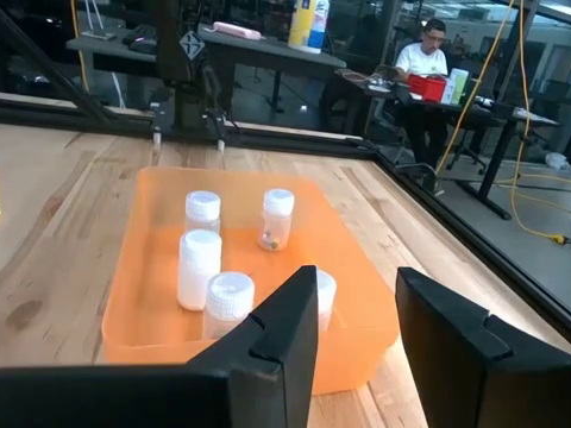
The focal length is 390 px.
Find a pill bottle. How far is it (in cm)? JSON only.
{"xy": [277, 197], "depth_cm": 40.5}
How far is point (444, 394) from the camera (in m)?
0.074
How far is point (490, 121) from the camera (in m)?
2.863
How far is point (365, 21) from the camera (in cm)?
324.9
